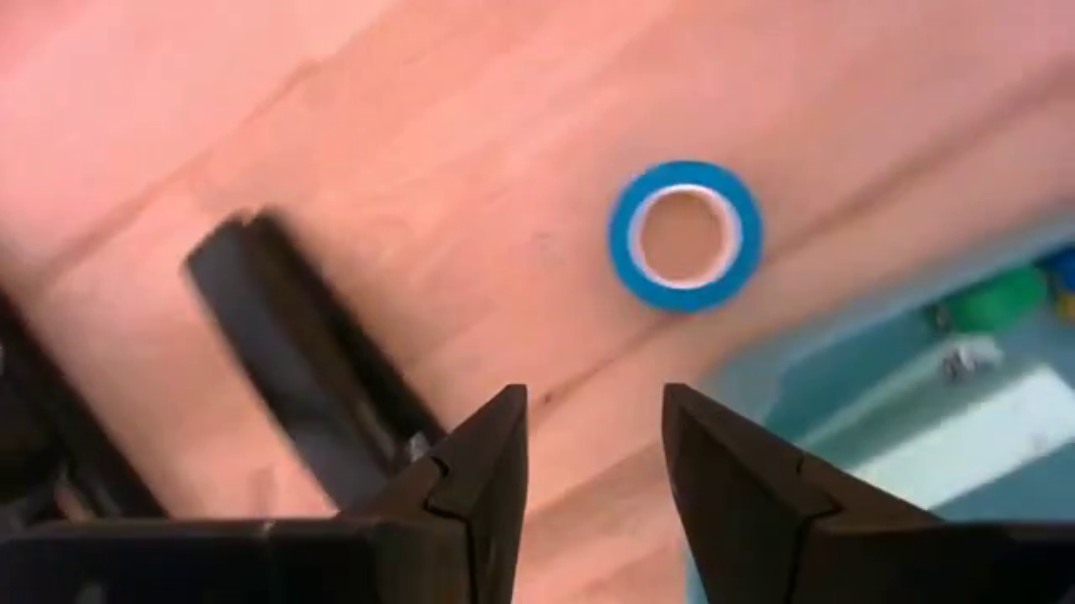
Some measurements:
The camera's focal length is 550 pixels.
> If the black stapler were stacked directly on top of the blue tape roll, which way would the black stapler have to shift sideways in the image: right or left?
right
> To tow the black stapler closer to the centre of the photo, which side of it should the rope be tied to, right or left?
right
